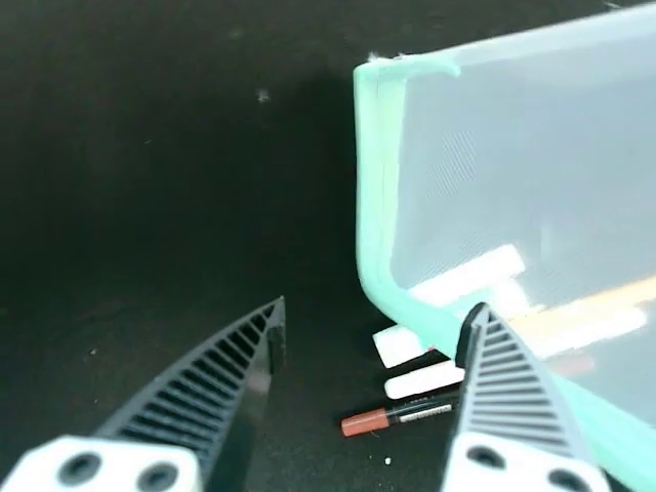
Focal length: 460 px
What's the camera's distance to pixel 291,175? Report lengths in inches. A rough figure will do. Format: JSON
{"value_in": 10}
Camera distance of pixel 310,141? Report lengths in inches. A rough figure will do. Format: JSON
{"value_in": 10}
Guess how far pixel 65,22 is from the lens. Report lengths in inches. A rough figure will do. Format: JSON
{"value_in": 11}
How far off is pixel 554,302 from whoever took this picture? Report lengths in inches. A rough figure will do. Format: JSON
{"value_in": 9}
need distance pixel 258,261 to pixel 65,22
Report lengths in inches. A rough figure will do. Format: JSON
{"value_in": 8}
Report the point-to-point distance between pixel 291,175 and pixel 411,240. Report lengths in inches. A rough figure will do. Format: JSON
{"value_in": 3}
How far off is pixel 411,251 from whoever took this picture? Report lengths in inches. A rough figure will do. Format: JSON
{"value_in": 10}
